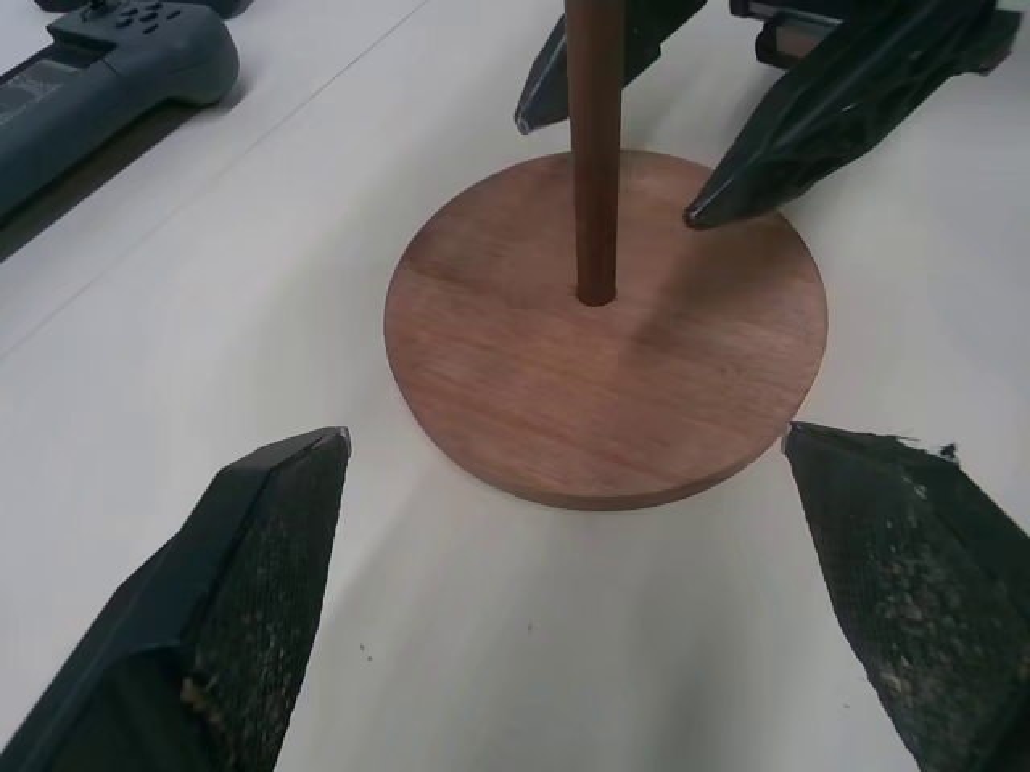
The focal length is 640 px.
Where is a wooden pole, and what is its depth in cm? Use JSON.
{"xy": [596, 23], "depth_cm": 12.1}
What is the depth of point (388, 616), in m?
0.165
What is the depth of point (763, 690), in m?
0.144
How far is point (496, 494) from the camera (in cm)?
18.0
